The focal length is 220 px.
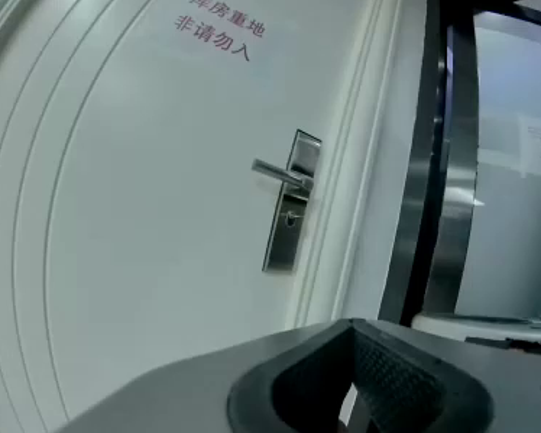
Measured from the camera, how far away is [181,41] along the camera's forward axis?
0.41 meters

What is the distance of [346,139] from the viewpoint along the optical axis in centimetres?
50.7

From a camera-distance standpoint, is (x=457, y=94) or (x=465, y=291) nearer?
(x=465, y=291)

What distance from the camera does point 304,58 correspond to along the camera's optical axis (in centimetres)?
49.8

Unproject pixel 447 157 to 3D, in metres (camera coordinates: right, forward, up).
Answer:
(0.572, 0.549, 0.208)

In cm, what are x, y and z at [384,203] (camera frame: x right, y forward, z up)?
(31.9, 56.1, 3.9)

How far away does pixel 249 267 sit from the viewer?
1.556 feet

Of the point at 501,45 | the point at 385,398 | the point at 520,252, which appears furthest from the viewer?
the point at 501,45

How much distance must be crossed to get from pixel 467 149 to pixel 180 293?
89.7 centimetres

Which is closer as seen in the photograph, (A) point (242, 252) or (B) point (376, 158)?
(A) point (242, 252)

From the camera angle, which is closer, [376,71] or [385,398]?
[385,398]

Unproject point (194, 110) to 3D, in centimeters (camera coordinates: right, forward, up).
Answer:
(-16.0, 42.9, 20.7)

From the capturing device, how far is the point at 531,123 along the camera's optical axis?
35.0 cm

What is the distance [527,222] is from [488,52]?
0.76m

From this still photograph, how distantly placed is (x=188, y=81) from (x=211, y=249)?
0.34 meters

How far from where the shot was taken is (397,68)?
569 millimetres

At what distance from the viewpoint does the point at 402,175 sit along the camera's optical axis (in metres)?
0.59

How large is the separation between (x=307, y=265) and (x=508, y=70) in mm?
1058

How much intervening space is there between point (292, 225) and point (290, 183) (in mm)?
102

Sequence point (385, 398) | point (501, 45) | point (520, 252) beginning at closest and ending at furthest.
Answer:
point (385, 398) → point (520, 252) → point (501, 45)

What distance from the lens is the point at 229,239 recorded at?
1.511ft

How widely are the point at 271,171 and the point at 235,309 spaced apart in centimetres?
29.5

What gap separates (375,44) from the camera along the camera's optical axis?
52.6cm
